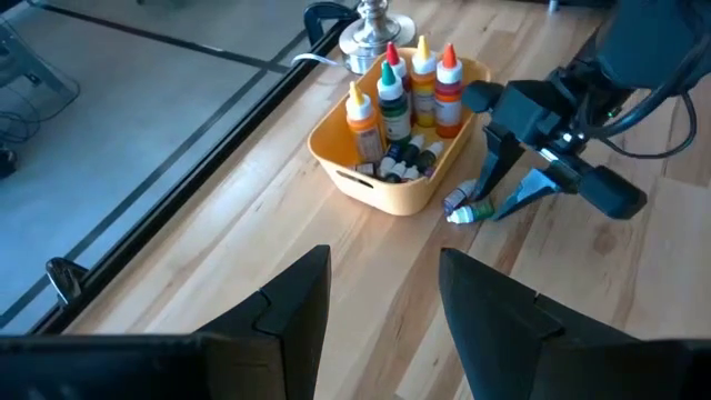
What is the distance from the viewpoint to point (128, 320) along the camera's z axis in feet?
1.349

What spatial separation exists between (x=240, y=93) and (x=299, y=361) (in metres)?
2.214

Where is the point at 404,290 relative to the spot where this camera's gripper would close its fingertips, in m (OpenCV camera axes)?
(0.038, 0.071, 0.256)

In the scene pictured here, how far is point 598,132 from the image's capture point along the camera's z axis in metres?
0.275

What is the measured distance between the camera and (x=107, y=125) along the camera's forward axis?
2.158 metres

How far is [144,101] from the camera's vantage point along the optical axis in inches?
87.22

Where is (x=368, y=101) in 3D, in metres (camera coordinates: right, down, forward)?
(0.011, -0.109, 0.391)

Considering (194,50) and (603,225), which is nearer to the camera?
(603,225)

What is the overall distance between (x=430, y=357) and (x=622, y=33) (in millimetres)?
285

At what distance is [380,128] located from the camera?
1.488ft

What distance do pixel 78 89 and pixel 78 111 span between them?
0.293 metres

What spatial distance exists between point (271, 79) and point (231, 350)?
223.7 cm

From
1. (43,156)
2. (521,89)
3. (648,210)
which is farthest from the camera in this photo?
(43,156)

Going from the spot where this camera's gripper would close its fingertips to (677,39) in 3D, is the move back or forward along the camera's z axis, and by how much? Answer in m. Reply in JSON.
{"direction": "forward", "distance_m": 0.104}

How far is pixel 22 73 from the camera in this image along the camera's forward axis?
247.2cm

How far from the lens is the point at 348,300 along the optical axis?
371 millimetres

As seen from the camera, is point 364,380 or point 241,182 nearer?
point 364,380

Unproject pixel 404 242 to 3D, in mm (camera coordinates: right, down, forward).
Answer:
(52, 45, 396)

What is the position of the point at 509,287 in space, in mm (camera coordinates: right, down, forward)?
(33, 19, 78)

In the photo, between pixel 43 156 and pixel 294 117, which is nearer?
pixel 294 117

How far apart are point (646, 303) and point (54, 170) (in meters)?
2.604

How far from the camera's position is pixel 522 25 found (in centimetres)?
57.3

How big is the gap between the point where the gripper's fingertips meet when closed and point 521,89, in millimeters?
244

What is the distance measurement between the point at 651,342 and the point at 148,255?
522 mm

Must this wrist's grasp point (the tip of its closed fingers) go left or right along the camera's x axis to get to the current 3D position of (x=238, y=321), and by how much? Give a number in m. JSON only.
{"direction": "left", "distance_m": 0.031}

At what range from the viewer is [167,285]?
0.429 metres

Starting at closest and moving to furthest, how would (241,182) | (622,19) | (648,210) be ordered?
(622,19)
(648,210)
(241,182)
